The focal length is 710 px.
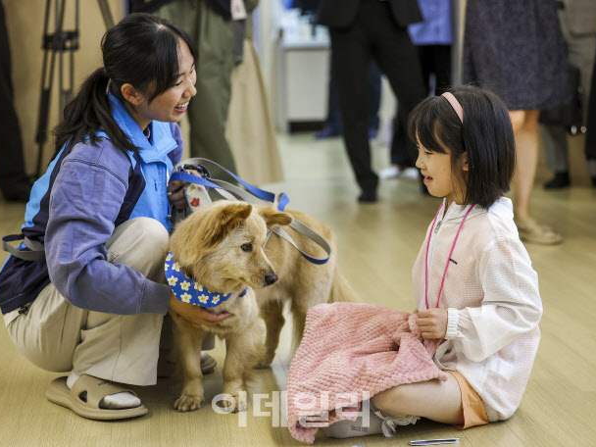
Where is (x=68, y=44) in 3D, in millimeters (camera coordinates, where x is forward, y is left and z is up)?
(4118, 1334, 1038)

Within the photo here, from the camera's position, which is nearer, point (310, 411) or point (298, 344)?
point (310, 411)

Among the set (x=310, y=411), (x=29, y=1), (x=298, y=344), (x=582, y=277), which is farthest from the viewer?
(x=29, y=1)

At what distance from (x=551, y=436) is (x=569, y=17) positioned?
3.42 metres

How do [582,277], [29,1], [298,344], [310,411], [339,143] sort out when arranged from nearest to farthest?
[310,411]
[298,344]
[582,277]
[29,1]
[339,143]

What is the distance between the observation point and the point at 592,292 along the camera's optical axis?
8.53 ft

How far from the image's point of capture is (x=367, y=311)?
1783 millimetres

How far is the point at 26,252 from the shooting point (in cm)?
172

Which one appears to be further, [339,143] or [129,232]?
[339,143]

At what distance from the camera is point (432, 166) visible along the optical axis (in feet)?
5.41

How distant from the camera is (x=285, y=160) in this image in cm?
622

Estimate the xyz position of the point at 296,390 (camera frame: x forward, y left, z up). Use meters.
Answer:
(1.57, 0.00, -0.37)

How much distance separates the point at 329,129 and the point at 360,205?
3.54 m

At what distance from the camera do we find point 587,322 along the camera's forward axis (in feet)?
7.54

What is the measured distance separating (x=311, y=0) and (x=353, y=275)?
396 cm

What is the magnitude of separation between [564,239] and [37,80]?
10.5 ft

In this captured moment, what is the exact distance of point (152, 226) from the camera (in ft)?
5.63

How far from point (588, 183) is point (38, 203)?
154 inches

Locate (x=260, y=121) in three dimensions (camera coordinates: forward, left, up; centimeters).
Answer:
(402, 21, 58)

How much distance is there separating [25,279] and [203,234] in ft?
1.69

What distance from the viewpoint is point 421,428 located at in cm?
164

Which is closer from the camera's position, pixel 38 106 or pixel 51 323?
pixel 51 323

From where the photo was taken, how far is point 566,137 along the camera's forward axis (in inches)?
182
